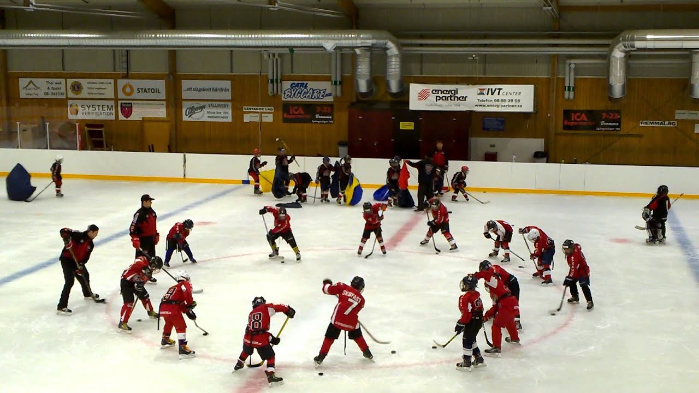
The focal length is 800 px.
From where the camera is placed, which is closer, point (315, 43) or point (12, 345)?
point (12, 345)

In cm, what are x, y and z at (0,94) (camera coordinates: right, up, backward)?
(-1122, 328, -2559)

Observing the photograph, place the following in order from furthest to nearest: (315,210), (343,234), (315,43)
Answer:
(315,43) → (315,210) → (343,234)

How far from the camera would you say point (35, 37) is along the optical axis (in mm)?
21859

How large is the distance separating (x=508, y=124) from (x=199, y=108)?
9.53 meters

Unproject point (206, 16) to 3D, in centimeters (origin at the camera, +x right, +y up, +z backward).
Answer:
(-436, 552, -2431)

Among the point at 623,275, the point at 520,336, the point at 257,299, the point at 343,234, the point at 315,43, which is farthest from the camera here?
the point at 315,43

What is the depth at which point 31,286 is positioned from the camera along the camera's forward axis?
10852mm

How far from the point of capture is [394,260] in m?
12.5

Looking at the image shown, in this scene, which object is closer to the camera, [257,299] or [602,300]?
[257,299]

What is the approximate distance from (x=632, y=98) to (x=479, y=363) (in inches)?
653

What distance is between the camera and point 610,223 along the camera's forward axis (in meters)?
15.8

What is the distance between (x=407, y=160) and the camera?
18.9 metres

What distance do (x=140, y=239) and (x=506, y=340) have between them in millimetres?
5038

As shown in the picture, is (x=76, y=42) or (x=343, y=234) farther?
(x=76, y=42)

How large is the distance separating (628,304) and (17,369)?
7177 millimetres

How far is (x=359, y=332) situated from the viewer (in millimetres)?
7738

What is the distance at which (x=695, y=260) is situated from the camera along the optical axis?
1262 centimetres

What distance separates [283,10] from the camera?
23.7 m

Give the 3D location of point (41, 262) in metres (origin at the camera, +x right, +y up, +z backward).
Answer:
(-4.74, -1.02, -12.23)

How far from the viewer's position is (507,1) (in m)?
21.8

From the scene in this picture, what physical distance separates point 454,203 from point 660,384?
10.9m

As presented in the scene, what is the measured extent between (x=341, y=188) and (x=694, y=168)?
341 inches
